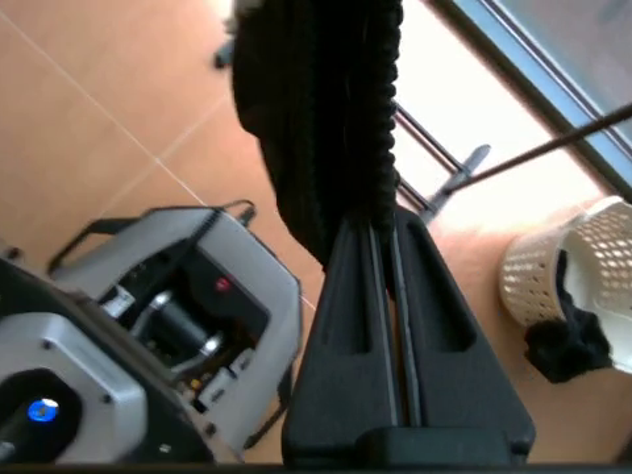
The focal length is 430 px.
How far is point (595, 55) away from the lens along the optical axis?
1189 mm

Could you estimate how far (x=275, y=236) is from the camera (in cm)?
125.6

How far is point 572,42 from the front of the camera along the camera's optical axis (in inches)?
48.03

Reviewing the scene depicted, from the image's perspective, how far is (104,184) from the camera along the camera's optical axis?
1.218m

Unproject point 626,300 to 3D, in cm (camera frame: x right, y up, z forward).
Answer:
(92.2, -19.1, 119.9)

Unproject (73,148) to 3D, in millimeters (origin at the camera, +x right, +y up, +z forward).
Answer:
(-665, 244, 1216)

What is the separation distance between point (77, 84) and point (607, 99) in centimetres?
157.6

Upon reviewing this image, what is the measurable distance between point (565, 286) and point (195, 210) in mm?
1164

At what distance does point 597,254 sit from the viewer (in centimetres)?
128.2

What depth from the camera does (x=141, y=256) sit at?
3.152ft

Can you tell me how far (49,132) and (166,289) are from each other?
1.944 feet

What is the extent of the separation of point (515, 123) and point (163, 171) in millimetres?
1102

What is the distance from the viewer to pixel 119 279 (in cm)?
96.2

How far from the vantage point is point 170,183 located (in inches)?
48.55

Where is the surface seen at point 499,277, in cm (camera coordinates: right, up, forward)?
(57.4, -12.7, 129.9)

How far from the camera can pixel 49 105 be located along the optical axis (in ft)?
3.991

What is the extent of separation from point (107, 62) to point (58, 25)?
162mm

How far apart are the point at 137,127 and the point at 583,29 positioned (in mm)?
1297
